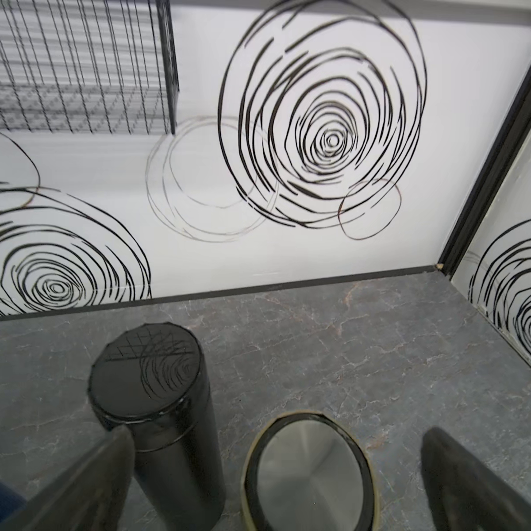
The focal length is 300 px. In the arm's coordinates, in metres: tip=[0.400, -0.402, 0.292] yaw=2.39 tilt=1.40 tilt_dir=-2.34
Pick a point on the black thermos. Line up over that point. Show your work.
Black thermos: at (155, 414)
Spot straight below the gripper: (267, 503)
Error right in the image ≈ -0.059 m
Error up in the image ≈ 0.035 m
Image right, in the arm's axes = (cos(yaw), sin(yaw)) = (cos(2.39), sin(2.39)) = (-0.731, 0.683)
Image up, in the arm's axes = (-sin(yaw), cos(yaw)) = (-0.683, -0.731)
Move = error right × image right + error up × image up = -0.059 × (-0.731, 0.683) + 0.035 × (-0.683, -0.731) = (0.019, -0.066) m
New position = tip + move = (0.400, -0.402) + (0.019, -0.066) = (0.419, -0.468) m
Distance to move = √(0.019² + (-0.066)²) = 0.069 m
Lined up before moving (within 0.02 m)? 0.069 ≥ 0.02, so no
